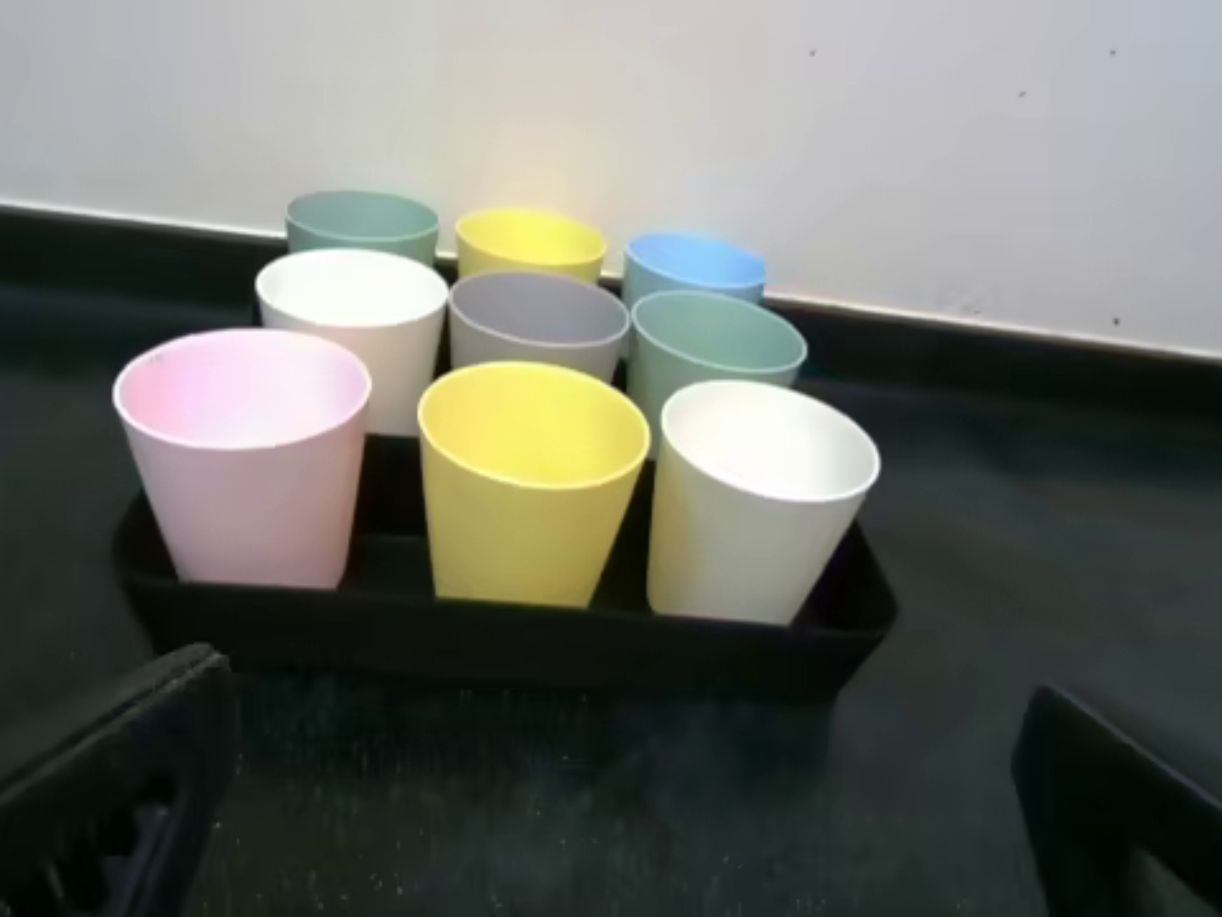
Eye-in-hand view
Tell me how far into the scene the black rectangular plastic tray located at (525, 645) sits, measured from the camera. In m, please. Along the camera's viewing axis, the black rectangular plastic tray located at (525, 645) is 0.270 metres out.
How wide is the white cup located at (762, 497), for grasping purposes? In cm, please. The width across the white cup located at (762, 497) works out to 6.5 centimetres.
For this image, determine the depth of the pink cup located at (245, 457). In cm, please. The pink cup located at (245, 457) sits 23.6 centimetres from the camera.
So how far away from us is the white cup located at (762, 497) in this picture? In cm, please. The distance from the camera to the white cup located at (762, 497) is 25.1 centimetres.
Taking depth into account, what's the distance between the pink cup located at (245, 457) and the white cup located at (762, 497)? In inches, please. As the crow flies, the pink cup located at (245, 457) to the white cup located at (762, 497) is 6.0 inches.
